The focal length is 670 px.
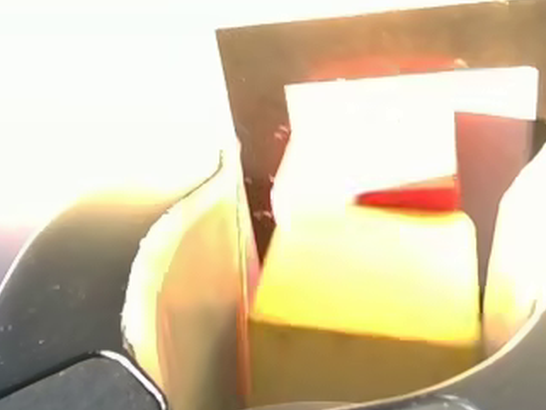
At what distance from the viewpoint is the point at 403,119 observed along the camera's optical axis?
17.3 centimetres

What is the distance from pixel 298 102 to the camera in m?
0.181

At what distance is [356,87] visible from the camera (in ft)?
0.576

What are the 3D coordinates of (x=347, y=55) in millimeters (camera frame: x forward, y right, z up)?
(171, 19, 38)

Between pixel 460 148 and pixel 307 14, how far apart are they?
0.054 m

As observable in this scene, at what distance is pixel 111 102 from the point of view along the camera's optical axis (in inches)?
7.58

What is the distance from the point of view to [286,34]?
0.563ft

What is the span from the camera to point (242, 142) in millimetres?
191

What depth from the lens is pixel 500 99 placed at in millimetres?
170

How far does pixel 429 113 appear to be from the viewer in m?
0.175

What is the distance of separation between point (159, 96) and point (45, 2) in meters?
0.040

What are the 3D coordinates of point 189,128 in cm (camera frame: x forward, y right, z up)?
(19.2, -2.4, 2.2)

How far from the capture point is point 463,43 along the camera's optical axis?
6.47 inches

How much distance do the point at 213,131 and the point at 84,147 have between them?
0.141 feet

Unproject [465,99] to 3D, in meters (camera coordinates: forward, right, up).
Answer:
(0.172, 0.049, 0.027)
